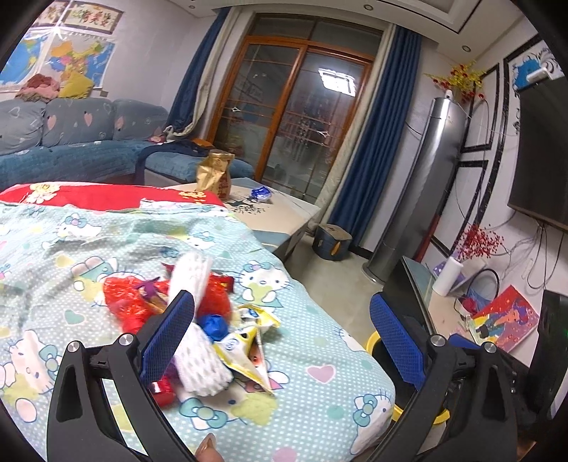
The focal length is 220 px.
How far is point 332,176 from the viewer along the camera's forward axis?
1973 millimetres

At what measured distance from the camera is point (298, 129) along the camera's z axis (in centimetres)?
229.6

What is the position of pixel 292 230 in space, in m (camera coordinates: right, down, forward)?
(0.050, -0.016, 1.052)

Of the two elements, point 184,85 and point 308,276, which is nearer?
point 308,276

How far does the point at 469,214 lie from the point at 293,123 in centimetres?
202.6

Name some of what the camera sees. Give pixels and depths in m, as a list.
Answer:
- blanket [302,402]: 0.173 m

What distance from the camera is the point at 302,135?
230.6cm

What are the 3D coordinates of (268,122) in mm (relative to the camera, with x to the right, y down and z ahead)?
(-158, -1297, 2317)

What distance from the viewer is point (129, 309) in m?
0.180

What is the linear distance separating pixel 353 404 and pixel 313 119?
2531 millimetres

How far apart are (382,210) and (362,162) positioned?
51.8 cm

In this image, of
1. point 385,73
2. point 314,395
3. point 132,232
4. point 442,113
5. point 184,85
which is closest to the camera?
point 314,395

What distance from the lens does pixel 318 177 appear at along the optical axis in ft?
7.801

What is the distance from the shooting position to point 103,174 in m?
1.322

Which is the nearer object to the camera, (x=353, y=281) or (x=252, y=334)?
(x=252, y=334)

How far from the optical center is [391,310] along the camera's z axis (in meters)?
0.087

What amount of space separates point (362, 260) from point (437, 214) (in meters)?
0.890

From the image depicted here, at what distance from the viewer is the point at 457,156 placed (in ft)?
4.510
